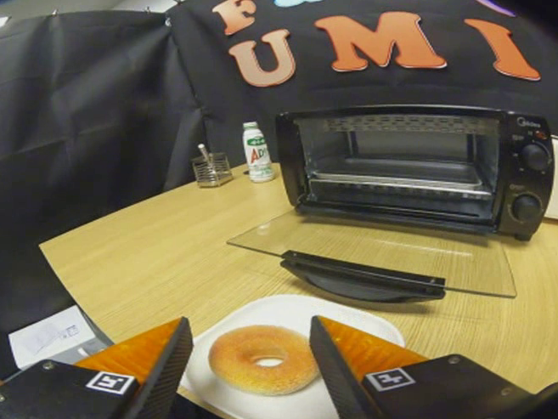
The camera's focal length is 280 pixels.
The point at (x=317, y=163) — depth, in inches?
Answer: 17.5 inches
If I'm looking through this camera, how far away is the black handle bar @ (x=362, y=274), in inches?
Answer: 8.8 inches
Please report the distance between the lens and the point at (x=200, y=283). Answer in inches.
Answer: 12.8 inches
